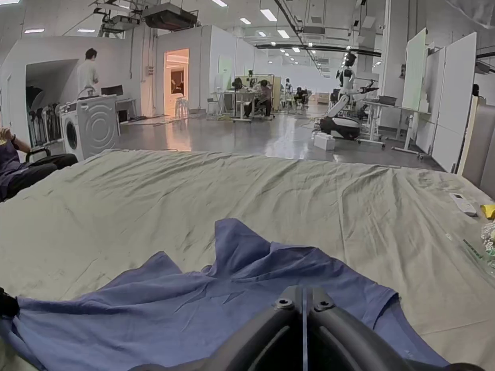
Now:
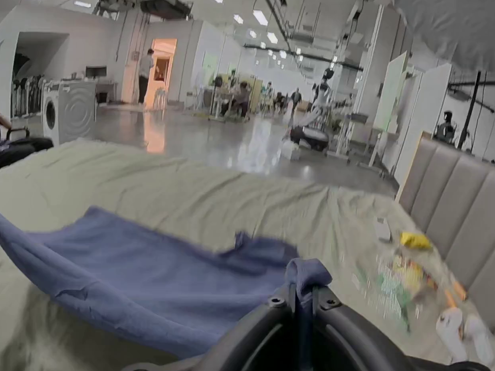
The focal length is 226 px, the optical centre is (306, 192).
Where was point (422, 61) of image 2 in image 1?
[438, 37]
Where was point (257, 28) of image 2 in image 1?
[266, 26]
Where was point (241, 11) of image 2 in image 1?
[247, 13]
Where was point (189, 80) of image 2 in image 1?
[208, 87]
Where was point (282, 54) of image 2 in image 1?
[295, 50]
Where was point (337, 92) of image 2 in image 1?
[358, 79]
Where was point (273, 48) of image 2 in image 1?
[285, 45]
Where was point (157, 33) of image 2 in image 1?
[168, 45]
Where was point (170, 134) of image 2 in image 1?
[196, 141]
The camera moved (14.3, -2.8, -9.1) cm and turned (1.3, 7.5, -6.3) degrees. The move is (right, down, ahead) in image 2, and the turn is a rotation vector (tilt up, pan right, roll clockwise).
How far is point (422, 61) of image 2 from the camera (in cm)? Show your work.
In image 1: (438, 37)
Lens distortion: too large to triangulate
Depth ~ 515.5 cm
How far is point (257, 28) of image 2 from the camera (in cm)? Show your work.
In image 1: (266, 26)
Lens distortion: too large to triangulate
Depth ~ 624.1 cm
